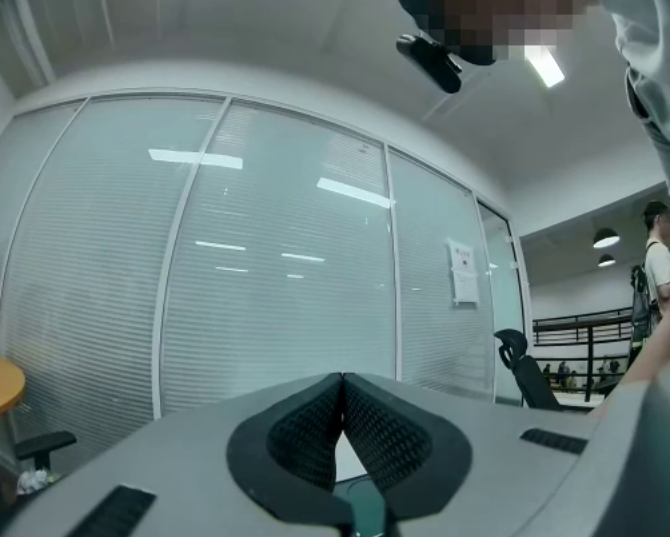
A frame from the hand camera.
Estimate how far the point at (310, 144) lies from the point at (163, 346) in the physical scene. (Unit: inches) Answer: 51.9 inches
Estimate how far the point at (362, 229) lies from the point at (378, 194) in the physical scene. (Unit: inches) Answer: 12.3 inches
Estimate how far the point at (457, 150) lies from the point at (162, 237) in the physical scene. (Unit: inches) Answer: 112.5 inches
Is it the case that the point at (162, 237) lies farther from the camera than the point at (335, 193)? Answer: No
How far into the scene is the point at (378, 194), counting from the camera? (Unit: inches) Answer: 49.8 inches
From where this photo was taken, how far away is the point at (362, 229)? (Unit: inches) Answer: 45.0 inches
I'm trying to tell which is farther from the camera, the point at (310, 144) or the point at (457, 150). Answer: The point at (457, 150)
